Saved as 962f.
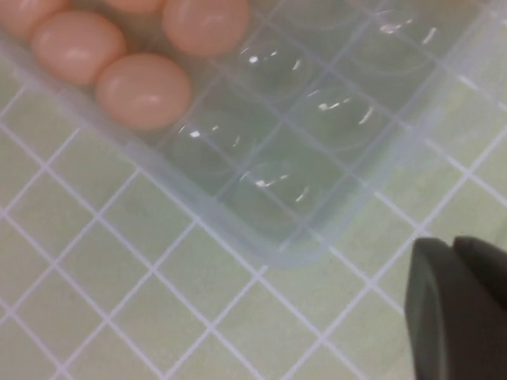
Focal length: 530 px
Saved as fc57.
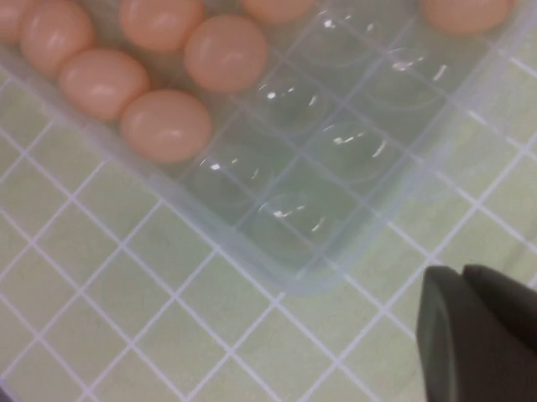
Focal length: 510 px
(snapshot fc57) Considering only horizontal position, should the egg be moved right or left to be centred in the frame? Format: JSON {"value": "right"}
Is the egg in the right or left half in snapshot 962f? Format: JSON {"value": "left"}
